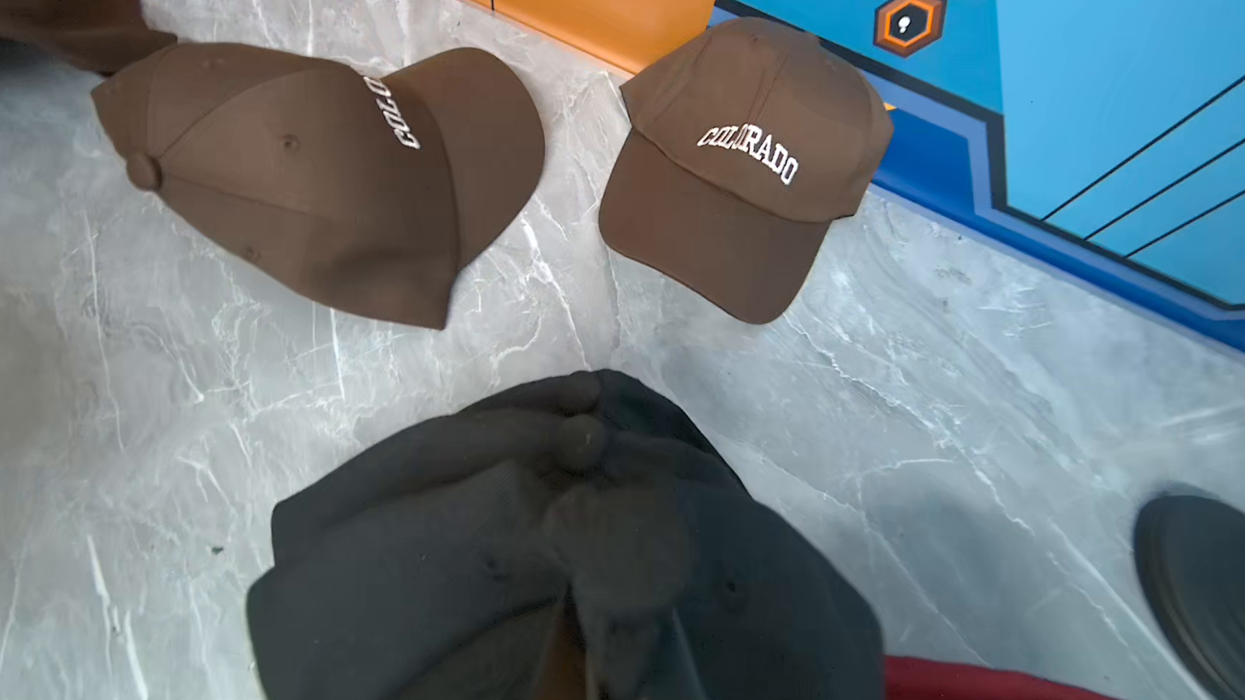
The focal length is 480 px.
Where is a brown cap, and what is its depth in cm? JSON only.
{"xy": [758, 140], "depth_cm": 31.9}
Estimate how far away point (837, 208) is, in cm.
36.9
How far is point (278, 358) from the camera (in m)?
0.273
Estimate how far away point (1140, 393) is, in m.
0.362
